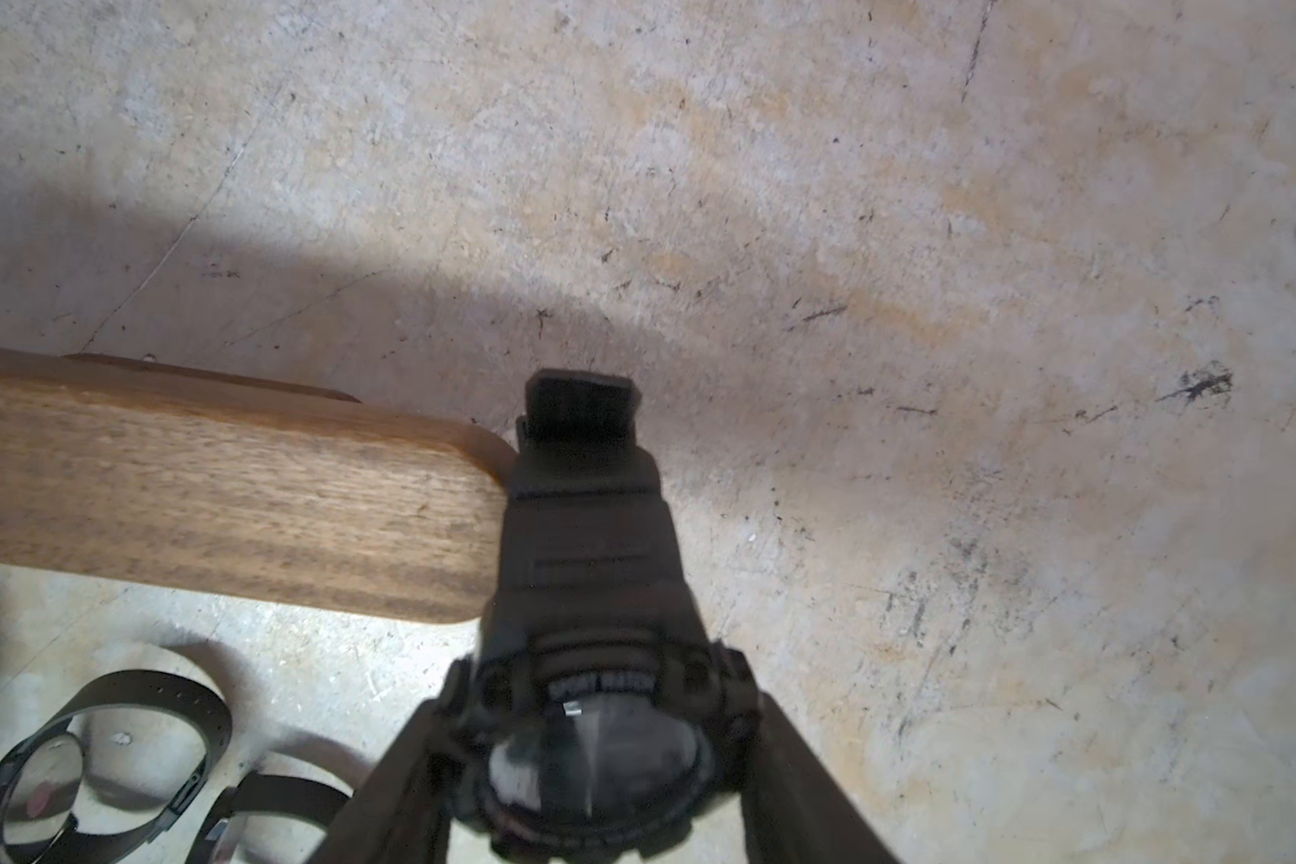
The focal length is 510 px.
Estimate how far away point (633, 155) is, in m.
0.21
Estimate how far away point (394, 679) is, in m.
0.21
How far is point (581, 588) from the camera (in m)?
0.08
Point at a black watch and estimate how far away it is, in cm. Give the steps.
Pixel: (23, 841)
Opposite edges: (45, 723), (147, 841)
Size in pixels = sqrt((147 - 45)^2 + (841 - 723)^2) = 156 px
Actual size: about 5.6 cm
Distance from the camera = focal length * actual size / size in pixels = 510 * 5.6 / 156 = 18.3 cm
